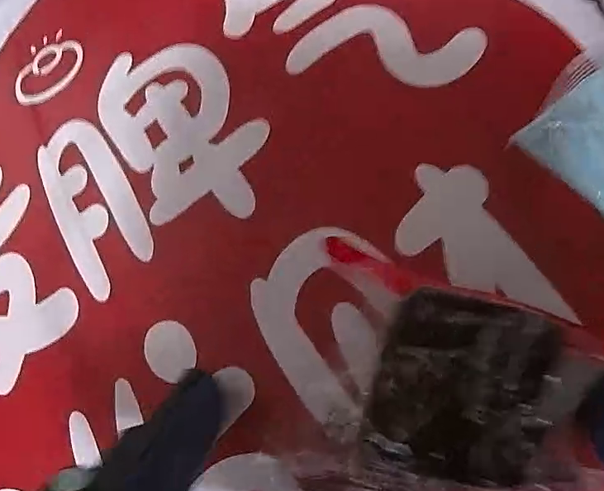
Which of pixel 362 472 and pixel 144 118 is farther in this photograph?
pixel 144 118

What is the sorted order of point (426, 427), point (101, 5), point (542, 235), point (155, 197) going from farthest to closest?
1. point (101, 5)
2. point (155, 197)
3. point (542, 235)
4. point (426, 427)

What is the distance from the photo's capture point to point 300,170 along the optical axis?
0.456 feet

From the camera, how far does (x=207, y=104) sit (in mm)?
153

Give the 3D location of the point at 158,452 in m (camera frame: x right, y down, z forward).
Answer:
(-0.028, 0.037, 0.086)

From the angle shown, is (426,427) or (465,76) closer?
(426,427)

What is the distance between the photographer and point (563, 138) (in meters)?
0.109

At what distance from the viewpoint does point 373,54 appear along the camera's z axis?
0.484 ft

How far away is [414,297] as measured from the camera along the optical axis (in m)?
0.107

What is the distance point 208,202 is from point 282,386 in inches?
2.15

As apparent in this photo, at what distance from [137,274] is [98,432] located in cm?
4.5

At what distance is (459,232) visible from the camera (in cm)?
12.5

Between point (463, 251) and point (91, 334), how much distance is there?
0.344ft

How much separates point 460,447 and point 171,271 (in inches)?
3.41

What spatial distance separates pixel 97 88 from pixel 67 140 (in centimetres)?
2.1

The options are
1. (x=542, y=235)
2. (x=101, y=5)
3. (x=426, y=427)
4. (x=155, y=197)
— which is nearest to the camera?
(x=426, y=427)

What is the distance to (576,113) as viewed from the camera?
107mm

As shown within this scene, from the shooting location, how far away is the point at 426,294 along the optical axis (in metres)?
0.106

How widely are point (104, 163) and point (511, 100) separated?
12.6cm

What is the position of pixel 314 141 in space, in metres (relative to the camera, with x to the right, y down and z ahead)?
(0.003, -0.029, 0.141)

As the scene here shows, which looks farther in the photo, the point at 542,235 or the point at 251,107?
the point at 251,107

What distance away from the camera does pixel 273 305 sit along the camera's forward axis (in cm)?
12.8

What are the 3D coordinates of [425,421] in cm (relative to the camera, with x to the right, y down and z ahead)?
(2.4, 3.5, 9.5)
